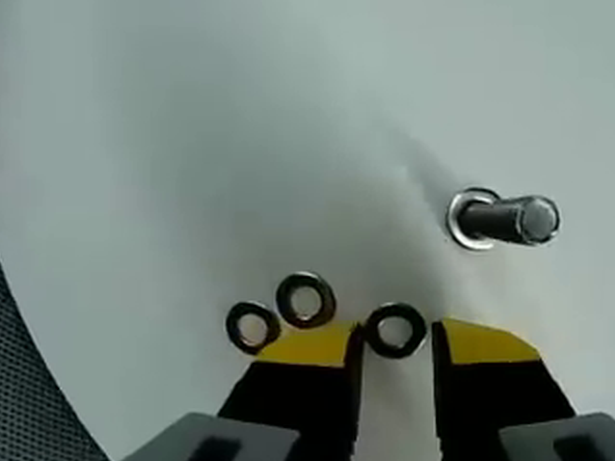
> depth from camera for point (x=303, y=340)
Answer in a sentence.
Seen from the camera, point (x=303, y=340) lies at a depth of 10.0 cm.
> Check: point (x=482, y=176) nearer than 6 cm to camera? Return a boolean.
False
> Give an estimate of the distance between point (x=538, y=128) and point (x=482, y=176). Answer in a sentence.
Point (x=538, y=128) and point (x=482, y=176) are 2.7 cm apart.
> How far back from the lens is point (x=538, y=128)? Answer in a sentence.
The camera is separated from point (x=538, y=128) by 11.8 cm.
